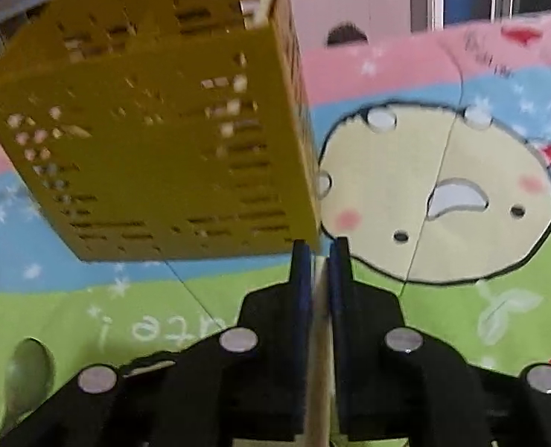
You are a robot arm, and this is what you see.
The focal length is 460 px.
At what distance from the camera does the point at (506, 15) appear?
Answer: About 132 cm
How far into the scene is the point at (507, 259), counting from the camera?
Answer: About 20 cm
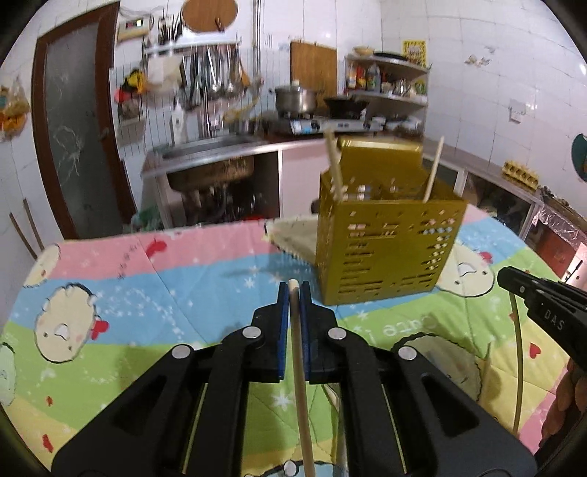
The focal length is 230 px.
At what distance from the camera does the point at (331, 298) appear?
Answer: About 24 cm
How far into the scene is the point at (169, 72), counting from the camera?
Answer: About 85 cm
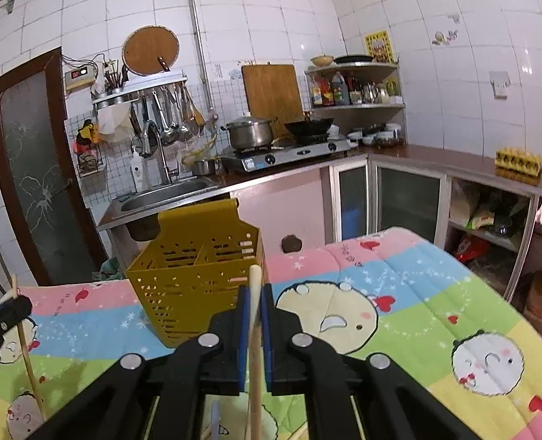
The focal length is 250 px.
At what distance from the camera does the point at (367, 321) appear?
Answer: About 28 cm
How far into the scene is the point at (362, 344), counting from the camera?
Answer: About 25 cm
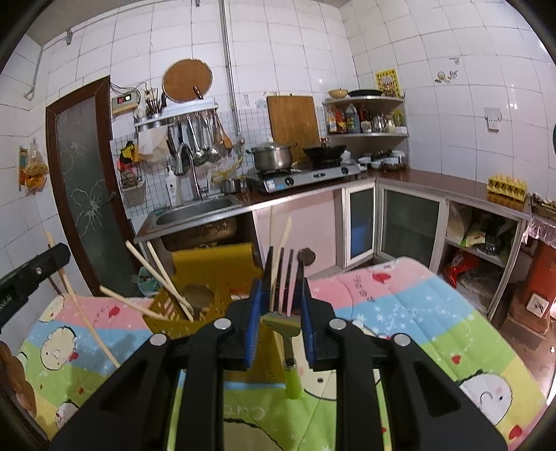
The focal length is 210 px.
At what distance from the camera does the point at (228, 118) appear?
Answer: About 140 cm
How far into the scene is the point at (211, 196), counting from the camera?
Answer: About 141 cm
